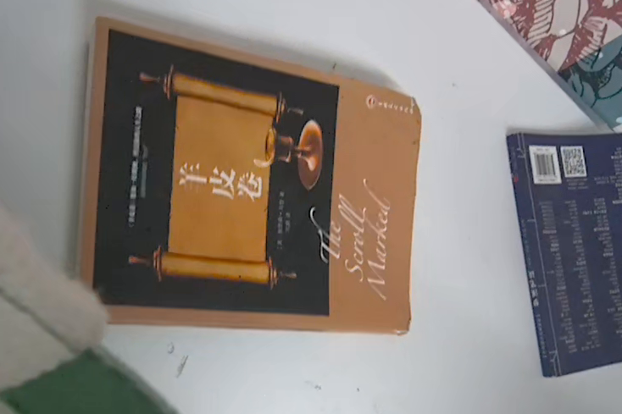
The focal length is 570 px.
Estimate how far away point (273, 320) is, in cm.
32.8
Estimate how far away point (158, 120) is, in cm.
30.3
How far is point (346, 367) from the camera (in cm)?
36.1
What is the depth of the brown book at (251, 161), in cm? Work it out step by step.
Physical size ≈ 14.6 cm
Opposite edges: (242, 326), (257, 56)
Size in the image = √((257 - 242)² + (326 - 56)²) = 270 px
Distance from the camera = focal length × physical size / size in the image = 570 × 14.6 / 270 = 30.8 cm
